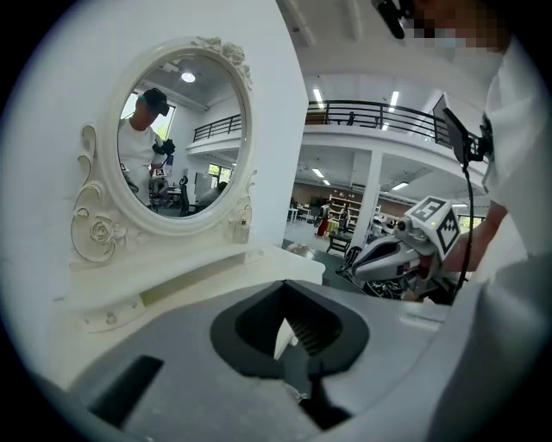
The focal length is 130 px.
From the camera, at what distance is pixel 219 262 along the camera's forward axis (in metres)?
0.526

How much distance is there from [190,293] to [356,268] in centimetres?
44.2

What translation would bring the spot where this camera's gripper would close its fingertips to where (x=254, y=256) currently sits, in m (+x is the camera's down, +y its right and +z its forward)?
(0.115, -0.119, 0.478)

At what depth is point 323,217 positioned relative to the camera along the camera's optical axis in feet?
16.643

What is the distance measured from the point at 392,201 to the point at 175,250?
6.564m

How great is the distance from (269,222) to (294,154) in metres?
0.618

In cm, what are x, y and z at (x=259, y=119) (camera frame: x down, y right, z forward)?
(-49.9, -9.2, 54.5)

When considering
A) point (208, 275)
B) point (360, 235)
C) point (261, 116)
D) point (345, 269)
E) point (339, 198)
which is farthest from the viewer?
point (339, 198)

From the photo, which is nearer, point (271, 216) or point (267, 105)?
point (267, 105)

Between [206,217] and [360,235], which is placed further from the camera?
[360,235]

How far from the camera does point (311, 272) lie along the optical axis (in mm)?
611

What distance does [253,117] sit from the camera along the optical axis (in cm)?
48.1

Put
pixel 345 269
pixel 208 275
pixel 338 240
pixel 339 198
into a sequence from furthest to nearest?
pixel 339 198
pixel 338 240
pixel 345 269
pixel 208 275

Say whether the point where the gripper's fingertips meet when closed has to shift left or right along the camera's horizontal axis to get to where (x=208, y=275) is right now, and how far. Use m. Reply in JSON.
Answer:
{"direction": "left", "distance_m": 0.263}

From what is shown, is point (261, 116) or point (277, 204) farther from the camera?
point (277, 204)

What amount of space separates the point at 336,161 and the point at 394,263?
13.841 feet

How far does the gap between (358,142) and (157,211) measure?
10.748ft

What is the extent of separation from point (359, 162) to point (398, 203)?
312.7 cm

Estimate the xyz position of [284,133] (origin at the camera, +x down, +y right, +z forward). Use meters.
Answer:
(-0.597, 0.043, 0.792)

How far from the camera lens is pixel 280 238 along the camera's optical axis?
122.6 cm

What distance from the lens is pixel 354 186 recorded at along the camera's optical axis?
15.560 ft

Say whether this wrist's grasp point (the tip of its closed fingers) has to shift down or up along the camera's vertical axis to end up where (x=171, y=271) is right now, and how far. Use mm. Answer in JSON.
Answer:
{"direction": "down", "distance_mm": 81}

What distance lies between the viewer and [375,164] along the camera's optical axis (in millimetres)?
2158

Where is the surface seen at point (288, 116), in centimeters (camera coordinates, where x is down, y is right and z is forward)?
(-73.5, 7.6, 77.8)

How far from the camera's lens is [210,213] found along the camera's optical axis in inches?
18.63

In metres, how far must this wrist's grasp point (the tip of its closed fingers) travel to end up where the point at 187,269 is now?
0.343

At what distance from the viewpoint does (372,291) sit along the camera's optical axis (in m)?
1.534
